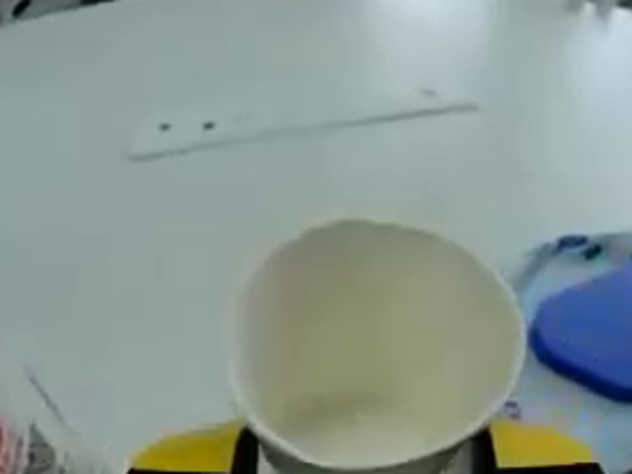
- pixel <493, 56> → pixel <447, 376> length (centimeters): 52.1
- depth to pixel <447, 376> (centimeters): 12.6
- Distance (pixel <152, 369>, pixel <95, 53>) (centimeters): 46.0
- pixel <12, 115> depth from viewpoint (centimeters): 37.6
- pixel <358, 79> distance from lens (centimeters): 44.2
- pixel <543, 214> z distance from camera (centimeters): 28.2
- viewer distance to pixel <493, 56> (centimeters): 53.9
